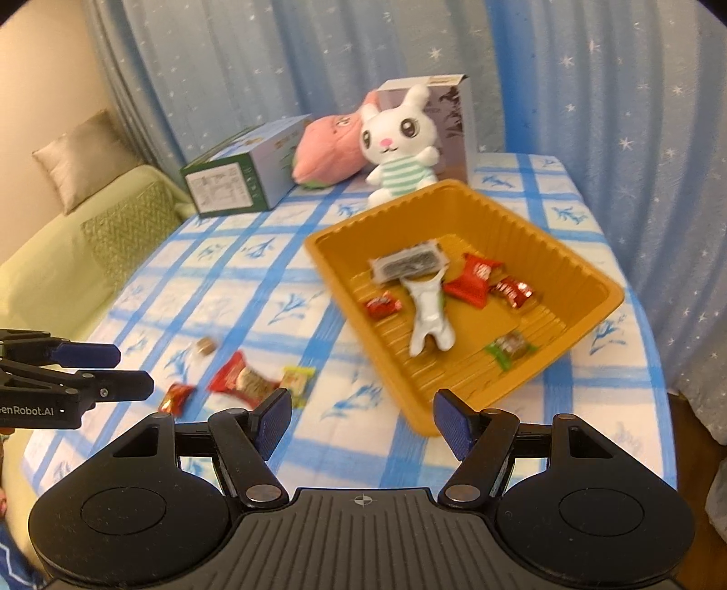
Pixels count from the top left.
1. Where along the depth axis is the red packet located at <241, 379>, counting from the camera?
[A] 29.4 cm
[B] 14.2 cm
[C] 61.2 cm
A
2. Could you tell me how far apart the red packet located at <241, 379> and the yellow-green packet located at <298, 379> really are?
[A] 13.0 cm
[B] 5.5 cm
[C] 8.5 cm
B
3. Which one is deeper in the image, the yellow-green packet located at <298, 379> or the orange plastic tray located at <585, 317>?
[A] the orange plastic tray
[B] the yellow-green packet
B
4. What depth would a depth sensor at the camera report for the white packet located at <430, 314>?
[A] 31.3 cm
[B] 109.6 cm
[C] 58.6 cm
A
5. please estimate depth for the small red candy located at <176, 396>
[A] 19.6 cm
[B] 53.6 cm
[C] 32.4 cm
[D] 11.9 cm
C
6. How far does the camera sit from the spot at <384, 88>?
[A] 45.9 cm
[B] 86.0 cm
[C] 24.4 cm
A
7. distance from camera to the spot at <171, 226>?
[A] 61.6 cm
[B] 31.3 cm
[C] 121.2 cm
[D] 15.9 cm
C
